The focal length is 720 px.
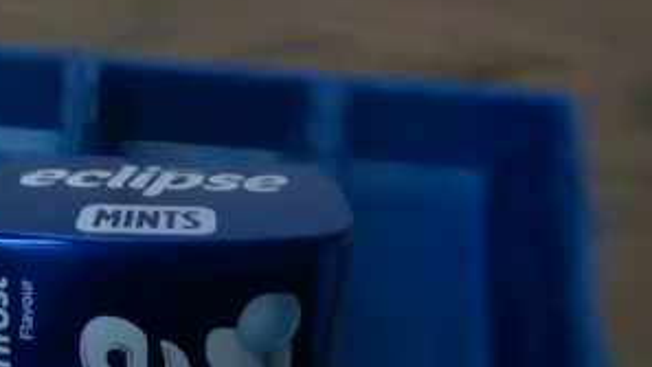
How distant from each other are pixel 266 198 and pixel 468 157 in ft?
1.022

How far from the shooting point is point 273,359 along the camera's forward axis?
64 mm

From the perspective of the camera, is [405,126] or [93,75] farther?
[405,126]

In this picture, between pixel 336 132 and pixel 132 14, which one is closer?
pixel 336 132

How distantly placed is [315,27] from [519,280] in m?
0.166

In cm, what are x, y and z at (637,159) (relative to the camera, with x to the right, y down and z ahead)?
(15.7, -1.3, 41.1)

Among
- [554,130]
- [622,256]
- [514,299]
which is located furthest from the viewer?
[622,256]

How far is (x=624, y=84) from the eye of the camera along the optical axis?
423 millimetres

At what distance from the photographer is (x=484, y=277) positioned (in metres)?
0.371

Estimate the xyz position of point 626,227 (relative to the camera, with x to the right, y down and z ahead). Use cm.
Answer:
(14.6, 2.1, 39.8)

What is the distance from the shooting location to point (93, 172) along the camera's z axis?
7.3 cm

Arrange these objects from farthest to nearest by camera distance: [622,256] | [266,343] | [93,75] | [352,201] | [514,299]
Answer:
[622,256]
[352,201]
[514,299]
[93,75]
[266,343]

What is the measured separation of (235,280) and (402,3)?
373mm

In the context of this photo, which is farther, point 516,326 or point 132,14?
point 132,14

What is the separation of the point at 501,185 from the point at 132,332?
0.322 meters

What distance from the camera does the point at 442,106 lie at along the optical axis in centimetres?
31.7

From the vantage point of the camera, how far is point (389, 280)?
14.23 inches

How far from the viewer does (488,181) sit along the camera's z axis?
1.256 feet

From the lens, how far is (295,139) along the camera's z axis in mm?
332

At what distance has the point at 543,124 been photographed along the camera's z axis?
32.7 centimetres

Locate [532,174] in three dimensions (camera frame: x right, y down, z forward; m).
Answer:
(0.087, -0.004, 0.337)

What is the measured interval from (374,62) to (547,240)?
5.35 inches

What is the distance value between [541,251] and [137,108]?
182 mm
